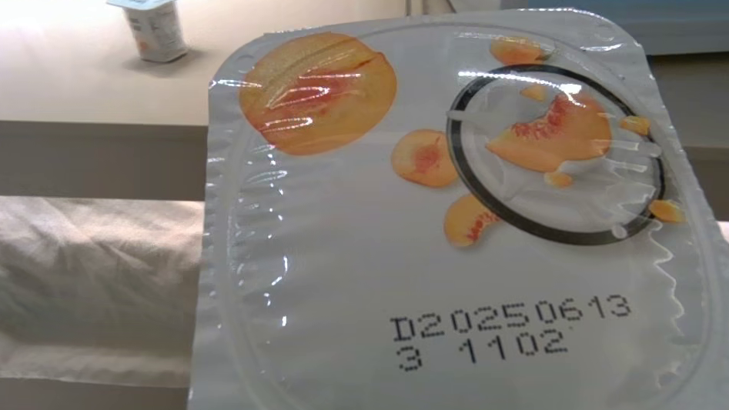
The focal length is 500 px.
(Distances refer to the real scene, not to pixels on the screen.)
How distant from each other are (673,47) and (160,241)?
0.73 metres

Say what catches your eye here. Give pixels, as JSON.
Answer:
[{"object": "peach-printed yogurt cup", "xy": [472, 258]}]

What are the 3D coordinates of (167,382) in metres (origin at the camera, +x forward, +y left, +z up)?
(0.830, 0.326, -0.294)

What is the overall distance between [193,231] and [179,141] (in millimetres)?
347

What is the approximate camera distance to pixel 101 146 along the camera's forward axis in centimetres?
48.8

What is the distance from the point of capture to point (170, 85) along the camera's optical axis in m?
0.52

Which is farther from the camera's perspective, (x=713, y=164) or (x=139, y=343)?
(x=139, y=343)

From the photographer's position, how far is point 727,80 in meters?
0.53

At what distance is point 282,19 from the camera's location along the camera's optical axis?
2.078 feet

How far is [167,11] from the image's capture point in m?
0.53

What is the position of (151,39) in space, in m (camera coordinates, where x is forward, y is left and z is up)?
(0.536, 0.220, 0.170)

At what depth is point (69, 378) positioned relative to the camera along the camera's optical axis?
32.94 inches

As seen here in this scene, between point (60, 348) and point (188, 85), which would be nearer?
point (188, 85)

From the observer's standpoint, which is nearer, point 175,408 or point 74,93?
point 74,93

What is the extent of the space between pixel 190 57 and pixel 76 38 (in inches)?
5.88

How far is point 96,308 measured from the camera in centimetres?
83.1

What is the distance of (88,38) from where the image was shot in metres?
0.60

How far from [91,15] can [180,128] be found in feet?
0.97
